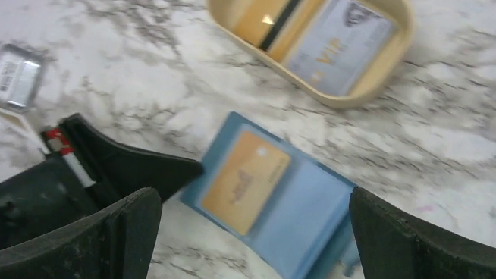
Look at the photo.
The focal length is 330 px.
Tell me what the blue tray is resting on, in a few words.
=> A pale marble-patterned surface
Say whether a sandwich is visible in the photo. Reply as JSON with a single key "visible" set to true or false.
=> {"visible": false}
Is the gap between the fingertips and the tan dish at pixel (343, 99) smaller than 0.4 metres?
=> Yes.
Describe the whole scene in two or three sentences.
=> A pale marble-patterned surface with grey and yellowish veining fills the view. A blue tray with a flat tan piece inside sits near the middle, and a tan tray with rounded corners is partly in view at the top. Dark gripper fingers reach in from the left and right, and a small silvery object is at the upper left.
